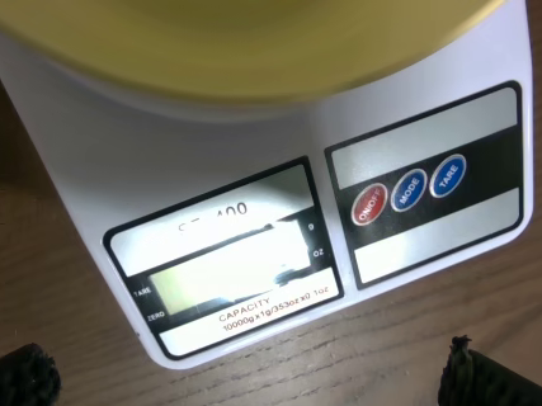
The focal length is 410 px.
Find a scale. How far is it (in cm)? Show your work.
Pixel: (255, 221)
Edges: (59, 191), (532, 180)
Size in the image = √((532 − 59)² + (191 − 180)²) = 473 px
Actual size ≈ 15.9 cm
Distance from the camera = focal length × actual size / size in the image = 410 × 15.9 / 473 = 13.8 cm
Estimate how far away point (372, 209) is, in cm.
13.9
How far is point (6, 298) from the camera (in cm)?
14.8
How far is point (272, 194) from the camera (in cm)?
13.0
